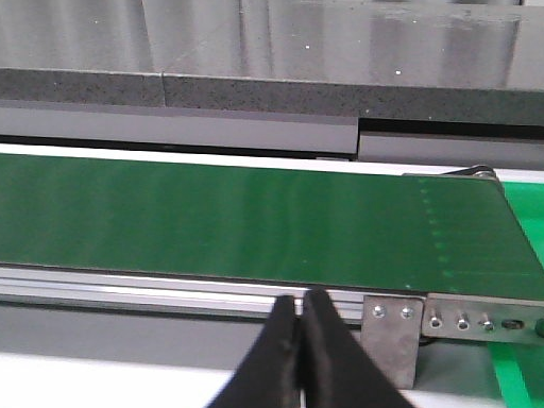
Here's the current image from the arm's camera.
Q: Give the straight-line distance between the metal bracket and the tool tip. I need it in cm. Round it. Write numbers in words.
A: twenty centimetres
